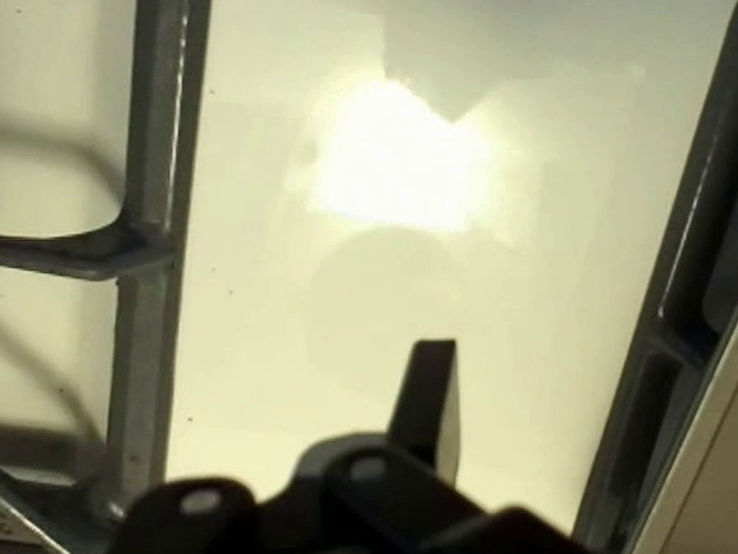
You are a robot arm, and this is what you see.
(1) Estimate the camera's range to the white stovetop @ 534,327.
A. 12 inches
B. 6 inches
Solution: A. 12 inches
(2) Estimate the camera's range to the spot at 344,399.
A. 4 inches
B. 2 inches
C. 12 inches
D. 7 inches
Solution: C. 12 inches
(3) Estimate the camera's range to the spot at 706,26.
A. 15 inches
B. 10 inches
Solution: B. 10 inches
(4) Estimate the camera's range to the spot at 108,60.
A. 16 inches
B. 12 inches
Solution: B. 12 inches
(5) Estimate the camera's range to the spot at 663,432.
A. 12 inches
B. 27 inches
C. 59 inches
Solution: A. 12 inches
